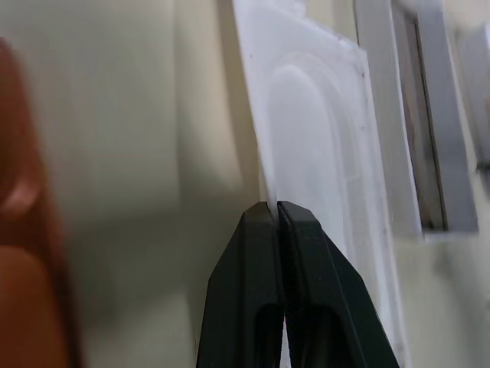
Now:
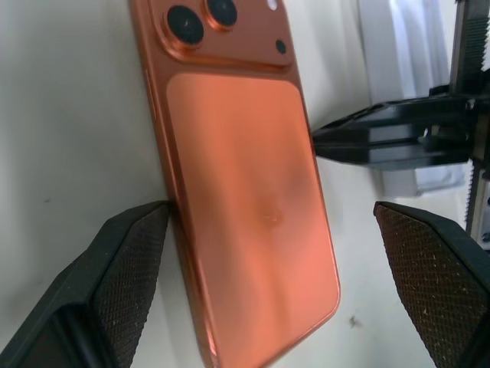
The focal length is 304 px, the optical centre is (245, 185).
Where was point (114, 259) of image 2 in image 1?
on the gripper
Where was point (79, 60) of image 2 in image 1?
out of view
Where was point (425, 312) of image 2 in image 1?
on the gripper
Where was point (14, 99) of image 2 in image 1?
out of view
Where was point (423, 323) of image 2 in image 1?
on the gripper
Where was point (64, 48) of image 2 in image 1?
out of view
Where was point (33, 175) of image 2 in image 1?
out of view
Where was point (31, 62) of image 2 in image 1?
out of view
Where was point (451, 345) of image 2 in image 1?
on the gripper
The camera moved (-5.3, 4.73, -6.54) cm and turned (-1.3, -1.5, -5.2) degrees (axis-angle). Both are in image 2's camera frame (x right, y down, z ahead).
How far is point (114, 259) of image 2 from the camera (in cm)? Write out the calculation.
Same point in image 1: it moves with the camera, so can't triangulate
Estimated depth ≈ 6.3 cm
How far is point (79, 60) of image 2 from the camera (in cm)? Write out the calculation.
Same point in image 1: out of view, so can't triangulate
Estimated depth ≈ 8.9 cm
